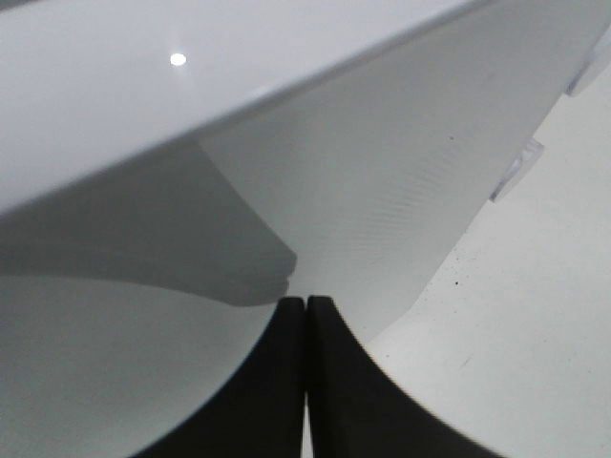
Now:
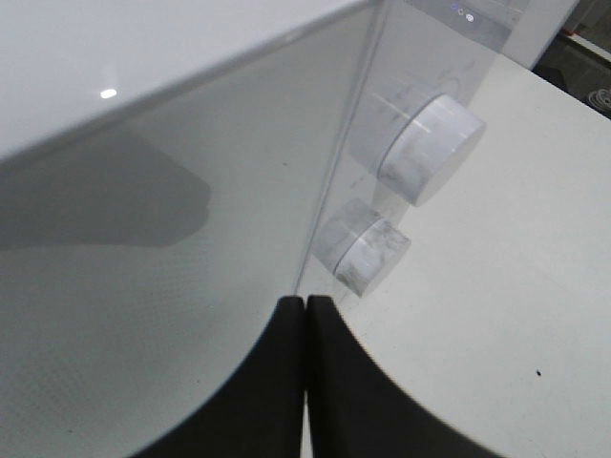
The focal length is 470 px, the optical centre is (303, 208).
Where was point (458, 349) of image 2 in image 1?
[558, 281]
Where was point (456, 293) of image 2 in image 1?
[556, 232]
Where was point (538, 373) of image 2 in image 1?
out of view
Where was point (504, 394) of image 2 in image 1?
[604, 323]
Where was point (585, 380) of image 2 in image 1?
out of view
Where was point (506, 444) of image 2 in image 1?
[605, 366]
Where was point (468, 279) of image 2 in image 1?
[568, 219]
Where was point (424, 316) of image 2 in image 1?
[524, 250]
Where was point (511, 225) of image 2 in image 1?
out of view
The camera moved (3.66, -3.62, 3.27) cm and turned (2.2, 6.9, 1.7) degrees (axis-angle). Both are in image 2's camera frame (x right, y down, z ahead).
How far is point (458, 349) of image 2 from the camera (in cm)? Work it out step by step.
In image 1: (558, 281)
Lens distortion: small
Without the rotation = (558, 281) rotated by (-2.2, -6.9, -1.7) degrees = (492, 289)
Parallax in y = 289 - 349 = -60 px
Pixels from centre = 289 - 208 = 81 px
Depth = (focal length * move down - pixels from centre * move ahead) / parallax = (470 * (-3.62) - 81 * 3.27) / (-60) = (-1701.4 - 264.87) / (-60) = -1966.27 / (-60) = 32.8 cm
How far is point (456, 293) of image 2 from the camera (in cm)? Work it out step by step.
In image 1: (556, 232)
Lens distortion: small
Without the rotation = (556, 232) rotated by (-2.2, -6.9, -1.7) degrees = (488, 242)
Parallax in y = 242 - 293 = -51 px
Pixels from centre = 242 - 208 = 34 px
Depth = (focal length * move down - pixels from centre * move ahead) / parallax = (470 * (-3.62) - 34 * 3.27) / (-51) = (-1701.4 - 111.18) / (-51) = -1812.58 / (-51) = 35.5 cm
